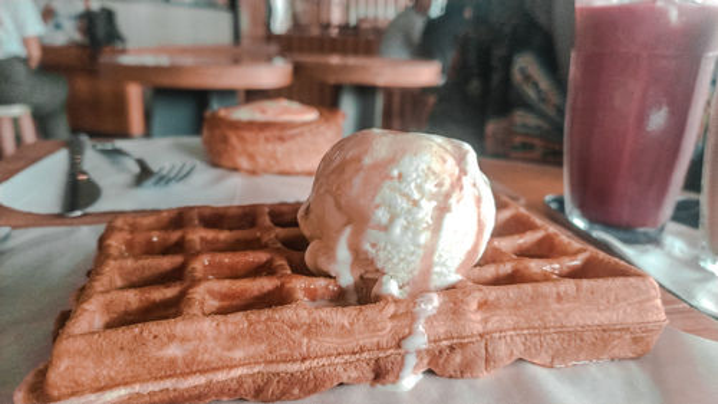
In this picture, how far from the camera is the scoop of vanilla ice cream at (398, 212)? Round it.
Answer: 0.23 m
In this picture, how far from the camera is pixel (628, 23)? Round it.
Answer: 0.29 m
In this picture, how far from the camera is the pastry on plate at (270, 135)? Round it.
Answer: 0.43 m
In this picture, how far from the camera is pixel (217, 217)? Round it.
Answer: 0.29 m
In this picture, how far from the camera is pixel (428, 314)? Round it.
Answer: 0.22 m
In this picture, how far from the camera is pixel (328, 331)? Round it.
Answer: 0.21 m
